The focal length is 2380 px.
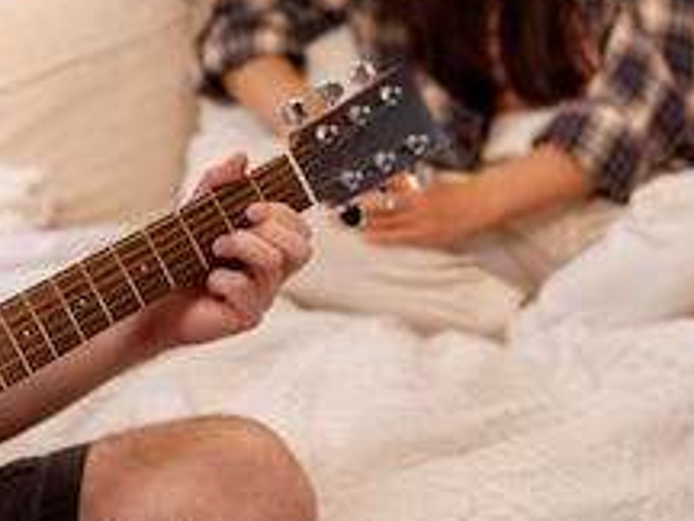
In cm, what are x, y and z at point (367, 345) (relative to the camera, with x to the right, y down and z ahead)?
(2, 9, 257)

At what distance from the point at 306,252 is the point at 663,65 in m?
1.14

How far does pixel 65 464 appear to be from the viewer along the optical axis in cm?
189

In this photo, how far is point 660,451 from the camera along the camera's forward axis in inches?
93.3

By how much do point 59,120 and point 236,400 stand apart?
0.73 m

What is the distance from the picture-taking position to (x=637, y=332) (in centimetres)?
264

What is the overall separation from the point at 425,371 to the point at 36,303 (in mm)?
876

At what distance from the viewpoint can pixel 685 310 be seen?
2.74 m

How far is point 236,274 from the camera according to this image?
1757 millimetres

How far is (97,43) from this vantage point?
3103 millimetres

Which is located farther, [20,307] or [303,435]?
[303,435]

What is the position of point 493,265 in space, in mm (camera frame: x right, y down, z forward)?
(175, 6, 2852)

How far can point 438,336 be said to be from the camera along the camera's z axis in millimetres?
2690

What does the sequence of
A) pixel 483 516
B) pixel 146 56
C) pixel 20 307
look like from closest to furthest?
pixel 20 307
pixel 483 516
pixel 146 56

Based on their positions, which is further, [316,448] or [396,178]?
[316,448]

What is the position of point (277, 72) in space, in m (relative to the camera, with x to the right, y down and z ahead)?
(-0.09, -0.24, 2.98)

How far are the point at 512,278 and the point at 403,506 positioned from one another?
0.70 meters

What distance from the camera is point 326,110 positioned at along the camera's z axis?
1.75m

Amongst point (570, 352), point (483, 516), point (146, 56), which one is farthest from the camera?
point (146, 56)

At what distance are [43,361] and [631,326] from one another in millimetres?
1145

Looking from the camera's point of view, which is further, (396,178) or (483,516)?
(483,516)

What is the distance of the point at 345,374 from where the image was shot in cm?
250

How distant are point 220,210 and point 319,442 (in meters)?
0.65
